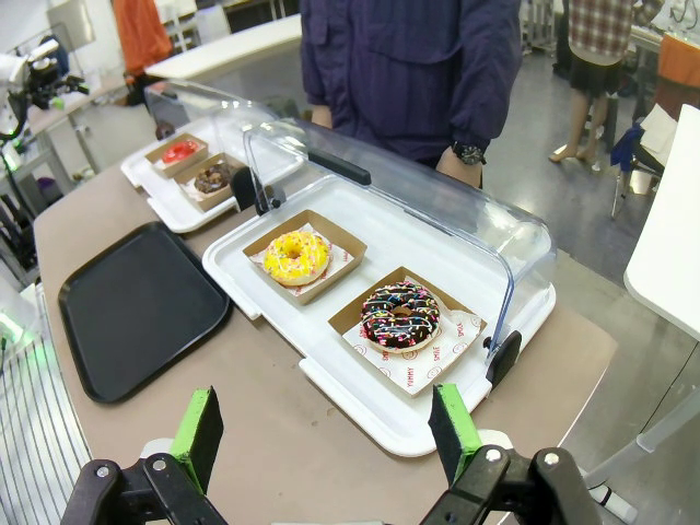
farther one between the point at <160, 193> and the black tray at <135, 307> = point at <160, 193>
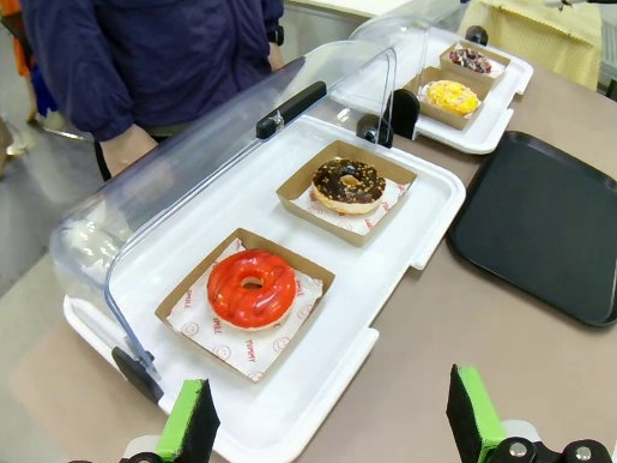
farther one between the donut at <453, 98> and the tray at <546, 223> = donut
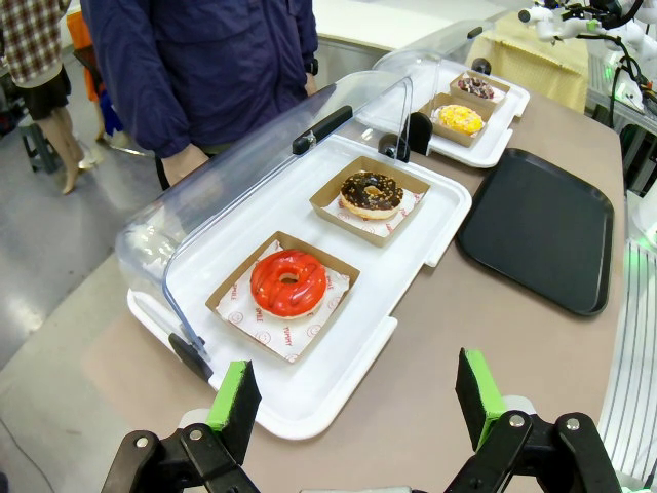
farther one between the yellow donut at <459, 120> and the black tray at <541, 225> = yellow donut
